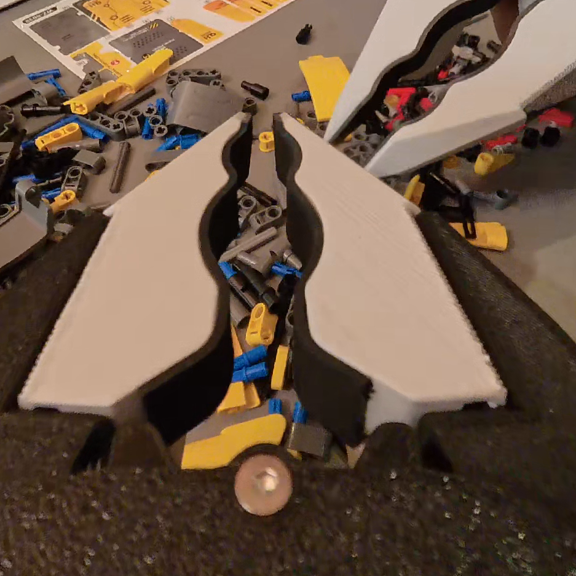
est. distance point column 230, row 61 to the sticker sheet located at column 169, row 0:
9.0 centimetres.
sensor-to-sticker sheet located at column 169, row 0 distance:
31.8 centimetres.
point column 313, row 142 → point column 310, row 457 length:
11.0 centimetres.
real distance point column 504, row 94 to point column 135, row 445:
16.0 centimetres.
point column 420, row 399 depth (from camera):
7.0 centimetres.
point column 468, row 34 depth:
28.4 centimetres.
farther-by point column 313, row 142 vs point column 135, row 445:
4.9 centimetres.
